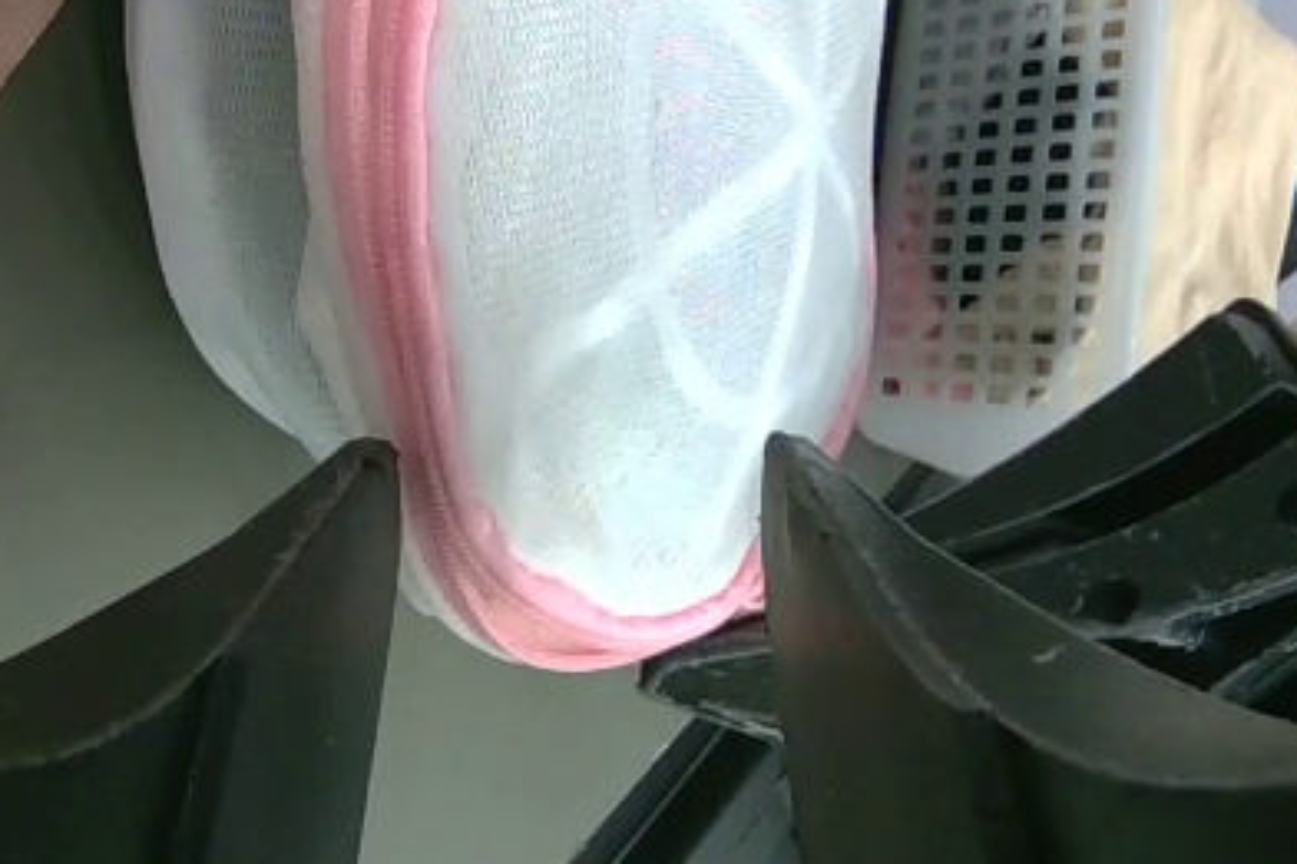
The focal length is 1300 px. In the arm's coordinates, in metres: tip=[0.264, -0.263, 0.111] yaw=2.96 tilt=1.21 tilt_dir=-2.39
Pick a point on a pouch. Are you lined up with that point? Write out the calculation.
Pouch: at (617, 137)
Spot straight below the gripper: (492, 458)
Offset right in the image ≈ 0.021 m
Offset up in the image ≈ 0.039 m
Image right, in the arm's axes = (cos(yaw), sin(yaw)) = (cos(2.96), sin(2.96)) = (-0.984, 0.181)
Image up, in the arm's axes = (-sin(yaw), cos(yaw)) = (-0.181, -0.984)
Move = offset right · image right + offset up · image up = 0.021 · (-0.984, 0.181) + 0.039 · (-0.181, -0.984) = (-0.028, -0.035) m
Target = tip + move = (0.264, -0.263) + (-0.028, -0.035) = (0.236, -0.298) m
Length of the move = √((-0.028)² + (-0.035)²) = 0.045 m
Lined up (within 0.02 m)? 0.045 ≥ 0.02, so no
